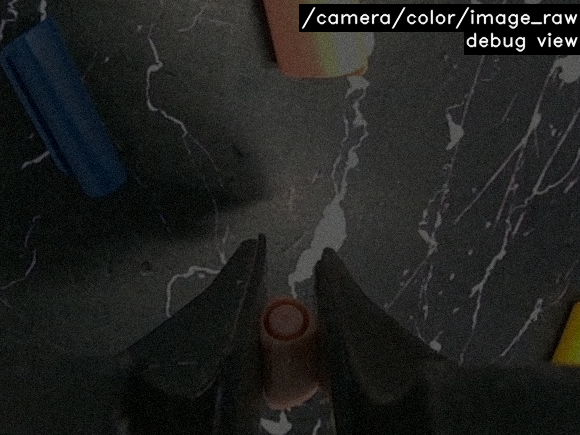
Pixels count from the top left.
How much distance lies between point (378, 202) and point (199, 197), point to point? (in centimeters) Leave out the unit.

6

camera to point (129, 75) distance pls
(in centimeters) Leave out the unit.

14

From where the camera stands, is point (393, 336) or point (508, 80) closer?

point (393, 336)

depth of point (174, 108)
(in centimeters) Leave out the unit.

15

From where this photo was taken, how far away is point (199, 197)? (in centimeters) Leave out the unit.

16

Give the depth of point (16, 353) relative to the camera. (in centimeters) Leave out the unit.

16

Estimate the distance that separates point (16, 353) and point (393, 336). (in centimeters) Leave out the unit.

12

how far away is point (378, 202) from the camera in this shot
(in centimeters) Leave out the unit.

18

